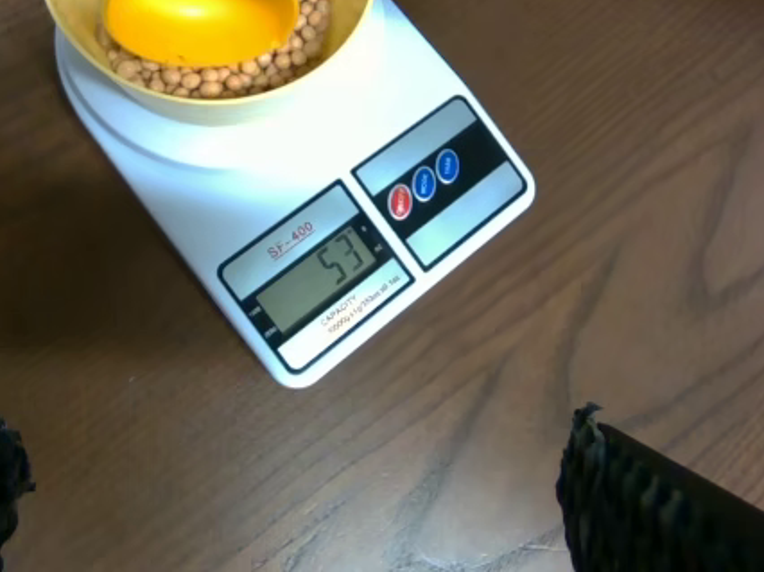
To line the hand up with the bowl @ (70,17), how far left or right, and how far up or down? left by 80 mm / up by 57 mm
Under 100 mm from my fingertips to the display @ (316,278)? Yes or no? no
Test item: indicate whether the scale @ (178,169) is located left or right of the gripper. left
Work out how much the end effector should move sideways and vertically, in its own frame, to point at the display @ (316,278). right by 7 mm / down by 46 mm
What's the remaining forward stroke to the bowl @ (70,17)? ~147 mm
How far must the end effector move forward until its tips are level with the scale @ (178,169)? ~161 mm
